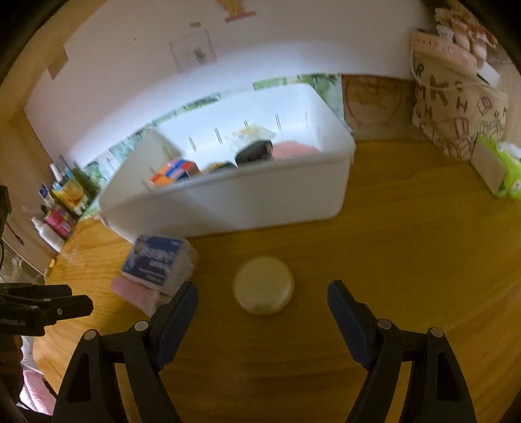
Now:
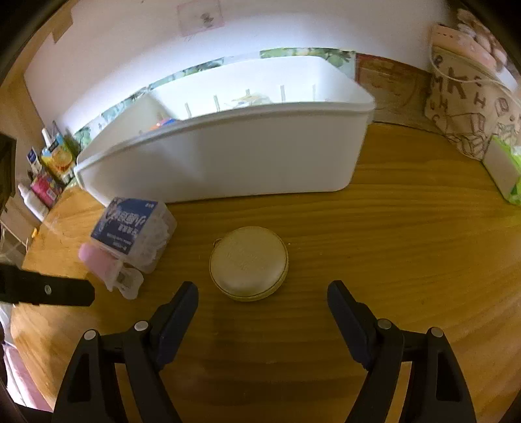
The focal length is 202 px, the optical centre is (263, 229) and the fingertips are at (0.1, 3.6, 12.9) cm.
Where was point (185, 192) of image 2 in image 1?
[203, 229]
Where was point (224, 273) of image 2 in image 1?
[244, 295]
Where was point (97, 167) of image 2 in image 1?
[120, 210]
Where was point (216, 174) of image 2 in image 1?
[229, 215]
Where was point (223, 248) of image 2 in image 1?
[241, 275]
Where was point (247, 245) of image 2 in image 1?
[261, 272]
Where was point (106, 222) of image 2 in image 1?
[137, 258]
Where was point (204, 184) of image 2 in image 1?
[218, 223]
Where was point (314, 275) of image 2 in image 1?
[316, 290]
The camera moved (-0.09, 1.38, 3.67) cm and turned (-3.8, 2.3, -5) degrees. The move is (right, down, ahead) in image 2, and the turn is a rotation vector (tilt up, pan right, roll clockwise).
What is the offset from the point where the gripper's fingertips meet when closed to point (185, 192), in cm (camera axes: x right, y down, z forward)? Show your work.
In image 1: (203, 229)
Lens distortion: too large to triangulate
Depth by eye ≈ 17.6 cm
Right of the camera ≈ -7.3 cm
Down from the camera ≈ -3.5 cm
Offset = (right, down, depth) − fingertips = (-7.3, -3.5, 17.6) − (0.1, 3.6, 12.9) = (-7.4, -7.1, 4.7) cm
Is that point where the fingertips would close? no
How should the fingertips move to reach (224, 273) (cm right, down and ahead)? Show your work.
In image 1: (244, 295)
Lens distortion: small
With the camera's turn undone = (244, 295) rotated by (3.8, -2.3, 5) degrees = (231, 279)
Shift in x = 231 − 224 = 7 px, too small to triangulate
Depth by eye ≈ 12.7 cm
Right of the camera = (x − centre x) × depth / focal length = (224 − 263) × 12.7 / 202 = -2.5 cm
Down from the camera = (y − centre y) × depth / focal length = (273 − 229) × 12.7 / 202 = 2.8 cm
Offset = (right, down, depth) − fingertips = (-2.5, 2.8, 12.7) − (0.1, 3.6, 12.9) = (-2.6, -0.8, -0.2) cm
Is that point where the fingertips would close? maybe
